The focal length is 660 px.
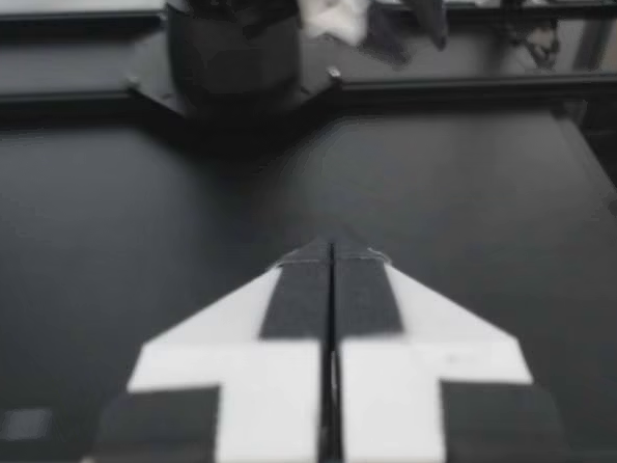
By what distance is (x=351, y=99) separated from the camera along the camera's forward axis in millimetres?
513

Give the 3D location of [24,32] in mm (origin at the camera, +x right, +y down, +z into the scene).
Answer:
(-253, -177, 597)

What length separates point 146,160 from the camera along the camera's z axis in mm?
466

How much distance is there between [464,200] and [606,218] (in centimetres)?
9.1

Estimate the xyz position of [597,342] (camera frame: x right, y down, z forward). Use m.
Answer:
(0.154, 0.059, 0.348)

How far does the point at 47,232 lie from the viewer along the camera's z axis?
0.415m

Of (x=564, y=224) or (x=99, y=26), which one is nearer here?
(x=564, y=224)

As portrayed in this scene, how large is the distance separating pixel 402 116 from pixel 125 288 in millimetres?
243

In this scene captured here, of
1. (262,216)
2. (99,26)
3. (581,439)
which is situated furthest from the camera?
(99,26)

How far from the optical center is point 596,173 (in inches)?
17.69

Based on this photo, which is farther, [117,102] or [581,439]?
[117,102]

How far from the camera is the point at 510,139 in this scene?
18.82 inches

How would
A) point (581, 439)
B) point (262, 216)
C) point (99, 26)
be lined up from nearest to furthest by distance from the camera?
point (581, 439)
point (262, 216)
point (99, 26)

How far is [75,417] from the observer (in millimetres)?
322

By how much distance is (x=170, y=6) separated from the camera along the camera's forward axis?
46.0 cm

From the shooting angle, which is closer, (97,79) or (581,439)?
(581,439)

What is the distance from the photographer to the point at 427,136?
0.482 m

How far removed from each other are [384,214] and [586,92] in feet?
0.720

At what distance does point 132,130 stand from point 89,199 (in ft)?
0.259

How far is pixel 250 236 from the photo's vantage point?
1.343 feet

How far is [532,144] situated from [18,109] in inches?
15.01

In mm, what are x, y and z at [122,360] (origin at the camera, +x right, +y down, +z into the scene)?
(-95, 66, 345)

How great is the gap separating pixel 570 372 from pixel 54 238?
30.7 cm
